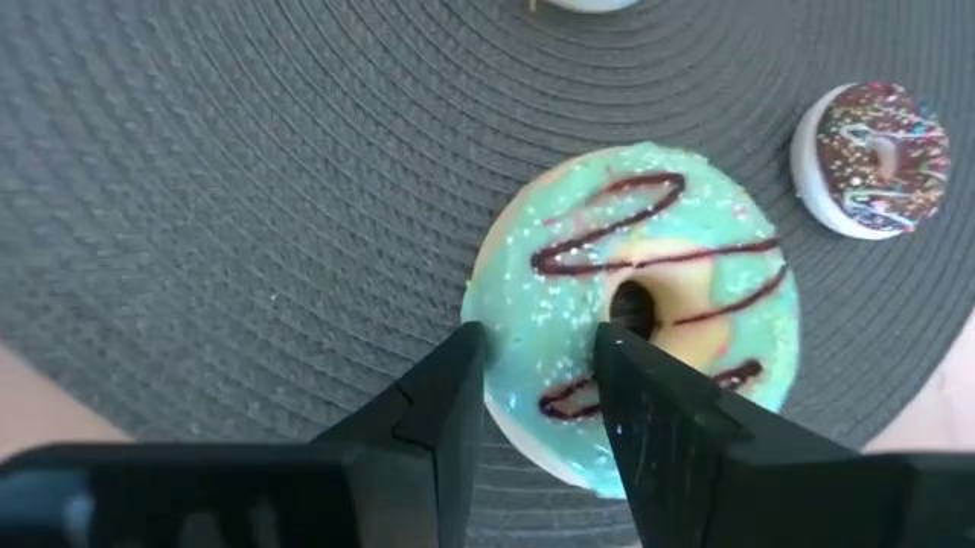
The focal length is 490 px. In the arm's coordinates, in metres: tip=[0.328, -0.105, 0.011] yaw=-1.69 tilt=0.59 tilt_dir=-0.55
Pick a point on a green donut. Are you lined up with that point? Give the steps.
Green donut: pixel (669, 261)
Spot straight below the gripper: (537, 359)
Error right in the image ≈ 0.028 m
Error up in the image ≈ 0.022 m
Image right, in the arm's axes = (cos(yaw), sin(yaw)) = (cos(-1.69), sin(-1.69)) = (-0.119, -0.993)
Image up, in the arm's axes = (-sin(yaw), cos(yaw)) = (0.993, -0.119)
Move = error right × image right + error up × image up = 0.028 × (-0.119, -0.993) + 0.022 × (0.993, -0.119) = (0.019, -0.030) m
New position = tip + move = (0.328, -0.105) + (0.019, -0.030) = (0.347, -0.135) m
Distance to move = √(0.019² + (-0.030)²) = 0.036 m
Lined up (within 0.02 m)? 0.036 ≥ 0.02, so no
